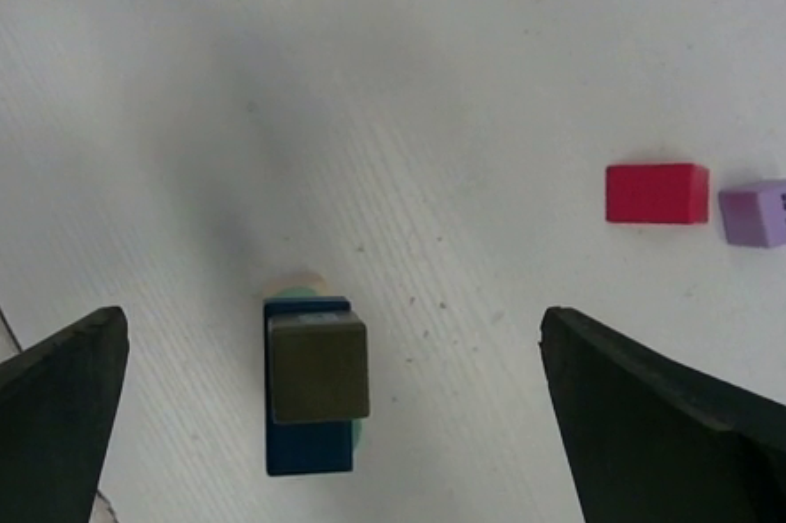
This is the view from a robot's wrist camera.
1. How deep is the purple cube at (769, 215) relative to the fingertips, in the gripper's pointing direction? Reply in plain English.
The fingertips would draw even with the purple cube at (769, 215) after a forward move of 0.139 m.
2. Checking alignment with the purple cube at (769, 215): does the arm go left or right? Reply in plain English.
Aligning the TCP with the purple cube at (769, 215) requires a shift to the right.
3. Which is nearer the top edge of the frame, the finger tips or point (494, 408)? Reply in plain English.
The finger tips are nearer the top of the frame than point (494, 408).
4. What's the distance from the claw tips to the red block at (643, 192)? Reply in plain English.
The separation between the fingertips and the red block at (643, 192) measures 0.250 m.
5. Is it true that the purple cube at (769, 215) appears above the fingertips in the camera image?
Yes.
